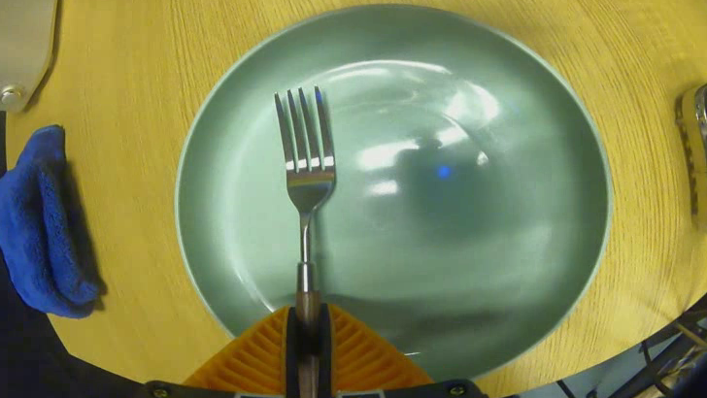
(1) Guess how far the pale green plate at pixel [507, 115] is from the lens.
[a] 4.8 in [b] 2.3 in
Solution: [a] 4.8 in
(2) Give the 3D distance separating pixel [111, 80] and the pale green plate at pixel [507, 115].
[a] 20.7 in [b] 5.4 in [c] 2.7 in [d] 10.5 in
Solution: [d] 10.5 in
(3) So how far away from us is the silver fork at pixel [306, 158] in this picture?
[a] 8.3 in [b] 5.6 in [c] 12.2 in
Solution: [b] 5.6 in
